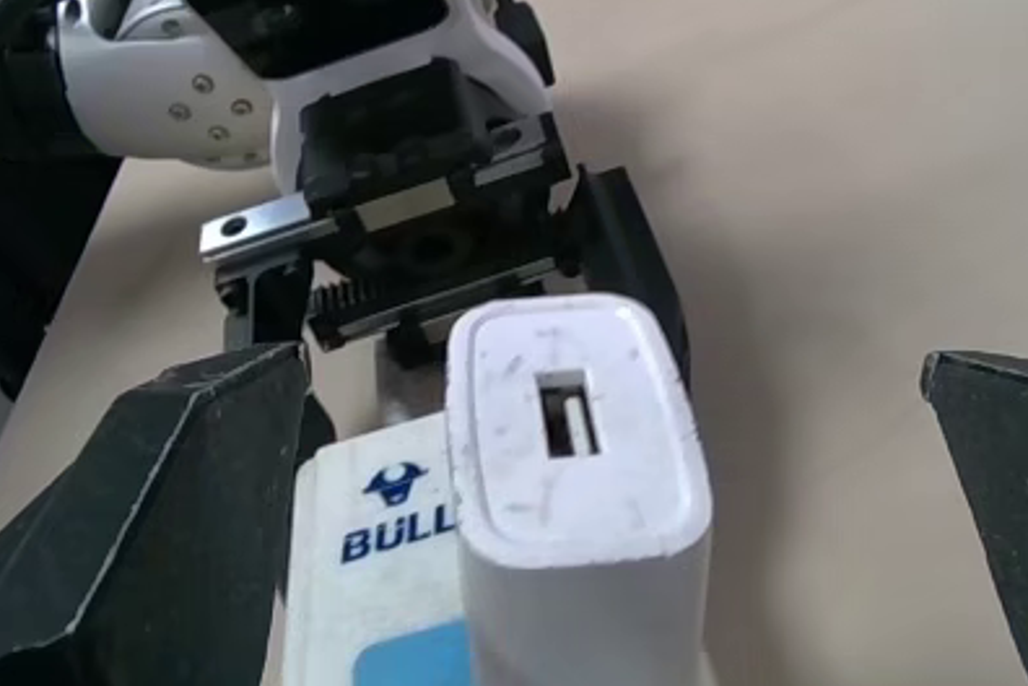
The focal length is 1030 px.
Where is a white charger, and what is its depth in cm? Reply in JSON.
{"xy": [580, 471], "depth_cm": 9.7}
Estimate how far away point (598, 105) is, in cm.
33.1
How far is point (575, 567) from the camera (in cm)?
9.0
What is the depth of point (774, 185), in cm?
26.7
